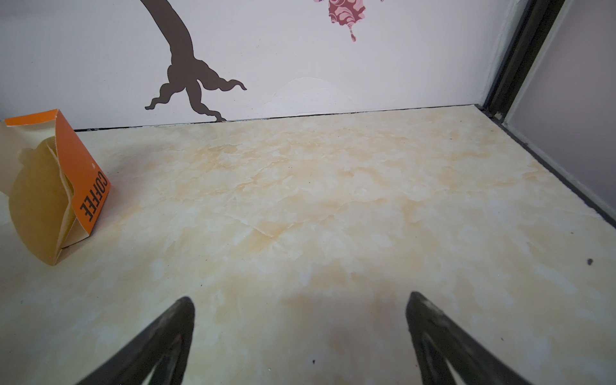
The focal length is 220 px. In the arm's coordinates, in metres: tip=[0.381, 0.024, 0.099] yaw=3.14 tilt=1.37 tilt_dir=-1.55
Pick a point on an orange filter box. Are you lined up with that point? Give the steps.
Orange filter box: at (54, 183)
Where the gripper would land, going straight down: (311, 368)
Error right in the image ≈ -0.270 m
Error up in the image ≈ 0.146 m
Image right, in the arm's axes = (cos(yaw), sin(yaw)) = (cos(3.14), sin(3.14)) = (-1.000, 0.002)
Image up, in the arm's axes = (-sin(yaw), cos(yaw)) = (-0.002, -1.000)
Move = error right · image right + error up · image up = -0.270 · (-1.000, 0.002) + 0.146 · (-0.002, -1.000) = (0.270, -0.147) m
Target = tip + move = (0.381, 0.024) + (0.270, -0.147) = (0.651, -0.123) m
Length of the move = √(0.270² + (-0.147)²) = 0.307 m
Lined up (within 0.02 m)? 0.307 ≥ 0.02, so no
